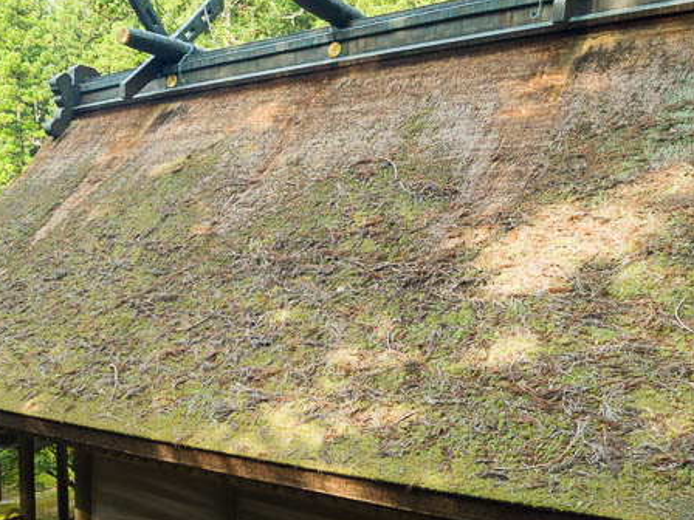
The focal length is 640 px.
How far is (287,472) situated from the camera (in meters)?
3.27

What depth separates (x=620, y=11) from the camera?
564cm

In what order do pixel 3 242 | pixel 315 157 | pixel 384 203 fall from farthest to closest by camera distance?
pixel 3 242 → pixel 315 157 → pixel 384 203

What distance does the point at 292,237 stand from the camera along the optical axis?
5.08 meters

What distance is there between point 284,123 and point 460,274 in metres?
3.22

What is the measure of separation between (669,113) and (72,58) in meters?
29.5

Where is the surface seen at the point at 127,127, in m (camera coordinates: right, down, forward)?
(-2.84, -1.69, 8.24)

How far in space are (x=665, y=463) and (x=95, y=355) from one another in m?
3.76

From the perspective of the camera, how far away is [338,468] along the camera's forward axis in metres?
3.08

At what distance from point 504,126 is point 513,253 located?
1.56m

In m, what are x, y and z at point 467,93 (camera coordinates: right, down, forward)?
(1.03, -1.43, 5.84)

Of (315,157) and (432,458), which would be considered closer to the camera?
(432,458)

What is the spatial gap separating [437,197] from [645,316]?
6.17 ft

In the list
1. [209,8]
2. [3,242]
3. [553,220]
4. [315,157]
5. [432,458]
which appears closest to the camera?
[432,458]

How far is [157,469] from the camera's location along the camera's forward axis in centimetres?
555

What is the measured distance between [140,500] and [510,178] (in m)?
4.32

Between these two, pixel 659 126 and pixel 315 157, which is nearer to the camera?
pixel 659 126

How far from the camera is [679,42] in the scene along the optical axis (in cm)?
526

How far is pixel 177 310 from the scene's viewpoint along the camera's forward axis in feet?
15.7

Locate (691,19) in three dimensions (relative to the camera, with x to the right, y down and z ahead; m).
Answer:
(2.66, -1.84, 5.39)

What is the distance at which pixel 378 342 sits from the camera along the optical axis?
383cm

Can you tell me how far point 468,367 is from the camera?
11.3 feet

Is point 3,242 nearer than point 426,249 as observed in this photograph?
No
